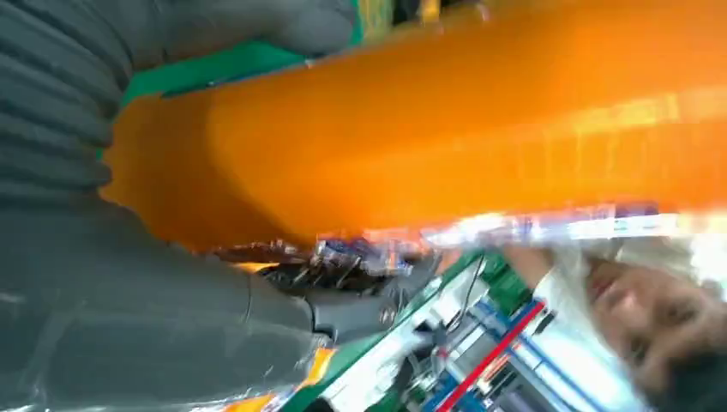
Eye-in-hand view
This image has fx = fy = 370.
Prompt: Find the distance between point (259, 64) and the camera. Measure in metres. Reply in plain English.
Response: Looking through the camera, point (259, 64) is about 0.240 metres away.

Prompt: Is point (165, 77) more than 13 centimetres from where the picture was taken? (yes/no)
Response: yes

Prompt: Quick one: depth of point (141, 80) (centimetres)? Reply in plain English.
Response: Point (141, 80) appears at a camera distance of 20.4 centimetres.

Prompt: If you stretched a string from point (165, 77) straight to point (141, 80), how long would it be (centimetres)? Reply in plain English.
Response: The 3D distance between point (165, 77) and point (141, 80) comes to 1.2 centimetres.

